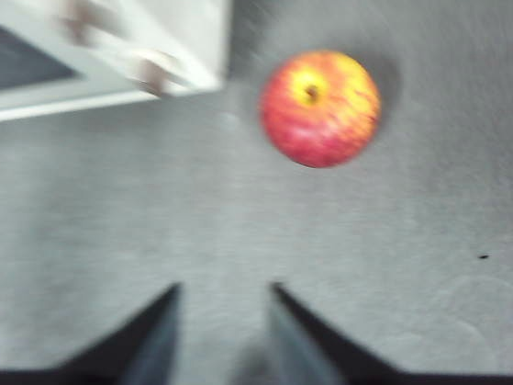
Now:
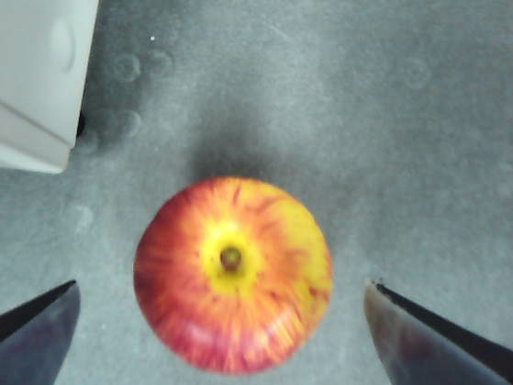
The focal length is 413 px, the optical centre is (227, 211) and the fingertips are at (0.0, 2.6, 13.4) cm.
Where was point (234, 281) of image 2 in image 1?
[314, 103]
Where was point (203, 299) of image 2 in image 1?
[297, 111]
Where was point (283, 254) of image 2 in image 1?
[337, 78]
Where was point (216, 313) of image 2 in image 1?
[304, 117]
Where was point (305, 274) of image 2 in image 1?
[351, 84]
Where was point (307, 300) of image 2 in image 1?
[354, 98]
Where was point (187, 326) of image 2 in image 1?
[290, 127]
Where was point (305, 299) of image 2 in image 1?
[352, 97]
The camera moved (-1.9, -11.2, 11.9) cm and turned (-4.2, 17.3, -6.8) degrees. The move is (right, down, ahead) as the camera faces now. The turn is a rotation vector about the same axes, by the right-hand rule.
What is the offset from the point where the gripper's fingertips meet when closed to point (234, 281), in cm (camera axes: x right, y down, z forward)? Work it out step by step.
In image 1: (314, 103)
Lens distortion: small
Corrected for the turn = (314, 103) rotated by (4.2, -17.3, 6.8) degrees = (203, 76)
Parallax in y = 76 − 281 = -205 px
Pixels from centre = 76 − 211 = -135 px
Depth = (focal length × move down − pixels from centre × move ahead) ÷ parallax = (413 × (-11.2) − (-135) × 11.9) ÷ (-205) = (-4625.6 − (-1606.5)) ÷ (-205) = -3019.1 ÷ (-205) = 14.7 cm
Right of the camera = (x − centre x) × depth ÷ focal length = (234 − 227) × 14.7 ÷ 413 = 0.2 cm
Down from the camera = (y − centre y) × depth ÷ focal length = (281 − 211) × 14.7 ÷ 413 = 2.5 cm
Offset = (right, down, depth) − fingertips = (0.2, 2.5, 14.7) − (0.0, 2.6, 13.4) = (0.2, -0.1, 1.3) cm
Would closing now pinch that exact spot? maybe
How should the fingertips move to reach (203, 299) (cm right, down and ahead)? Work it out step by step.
In image 1: (297, 111)
Lens distortion: small
Corrected for the turn = (297, 111) rotated by (4.2, -17.3, 6.8) degrees = (185, 81)
Parallax in y = 81 − 299 = -218 px
Pixels from centre = 81 − 211 = -130 px
Depth = (focal length × move down − pixels from centre × move ahead) ÷ parallax = (413 × (-11.2) − (-130) × 11.9) ÷ (-218) = (-4625.6 − (-1547)) ÷ (-218) = -3078.6 ÷ (-218) = 14.1 cm
Right of the camera = (x − centre x) × depth ÷ focal length = (203 − 227) × 14.1 ÷ 413 = -0.8 cm
Down from the camera = (y − centre y) × depth ÷ focal length = (299 − 211) × 14.1 ÷ 413 = 3.0 cm
Offset = (right, down, depth) − fingertips = (-0.8, 3.0, 14.1) − (0.0, 2.6, 13.4) = (-0.8, 0.4, 0.7) cm
Would closing now pinch that exact spot? maybe
